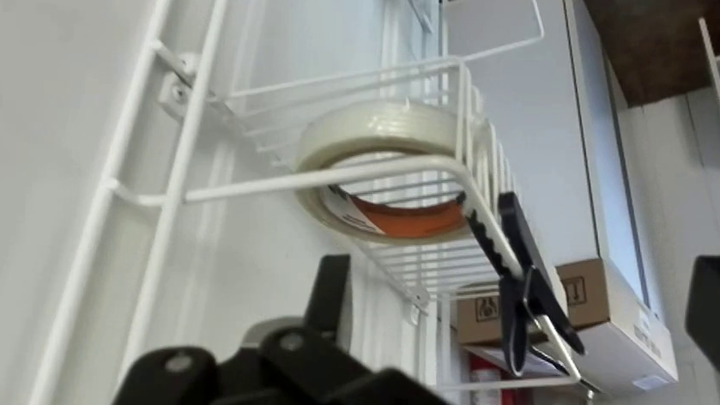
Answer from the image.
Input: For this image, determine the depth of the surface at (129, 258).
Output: 24.9 cm
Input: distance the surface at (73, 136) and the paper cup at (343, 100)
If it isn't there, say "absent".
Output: absent
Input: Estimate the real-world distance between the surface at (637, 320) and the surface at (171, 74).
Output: 99.4 cm
